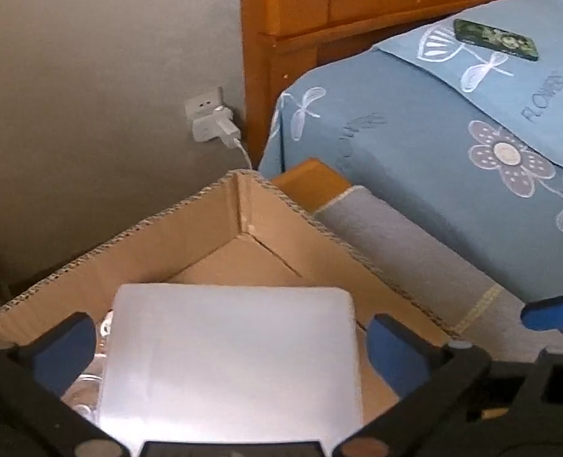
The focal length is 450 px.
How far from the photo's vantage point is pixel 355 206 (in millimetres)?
397

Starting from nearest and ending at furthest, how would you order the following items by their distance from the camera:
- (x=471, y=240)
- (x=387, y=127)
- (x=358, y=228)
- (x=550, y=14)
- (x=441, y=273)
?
(x=441, y=273) → (x=358, y=228) → (x=471, y=240) → (x=387, y=127) → (x=550, y=14)

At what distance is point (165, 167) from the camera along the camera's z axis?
939 mm

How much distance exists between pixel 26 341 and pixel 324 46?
66.0 centimetres

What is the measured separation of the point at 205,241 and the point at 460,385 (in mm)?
265

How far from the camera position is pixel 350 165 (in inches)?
25.76

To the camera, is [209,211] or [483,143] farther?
[483,143]

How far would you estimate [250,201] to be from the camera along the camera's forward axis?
329mm

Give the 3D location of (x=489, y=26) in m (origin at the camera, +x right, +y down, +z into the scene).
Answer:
(0.394, -0.362, 0.711)

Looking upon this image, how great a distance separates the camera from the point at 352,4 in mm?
708

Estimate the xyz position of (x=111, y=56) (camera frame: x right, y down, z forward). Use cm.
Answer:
(-29.3, -30.1, 71.0)

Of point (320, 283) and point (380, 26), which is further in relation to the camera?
point (380, 26)

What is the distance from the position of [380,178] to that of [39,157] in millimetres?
595

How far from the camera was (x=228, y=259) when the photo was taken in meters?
0.340

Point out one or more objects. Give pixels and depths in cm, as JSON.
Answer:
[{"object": "frosted plastic box", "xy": [231, 370], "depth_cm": 12.2}]

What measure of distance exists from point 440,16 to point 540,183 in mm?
460

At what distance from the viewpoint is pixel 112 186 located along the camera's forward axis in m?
0.881

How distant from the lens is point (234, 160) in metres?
1.022
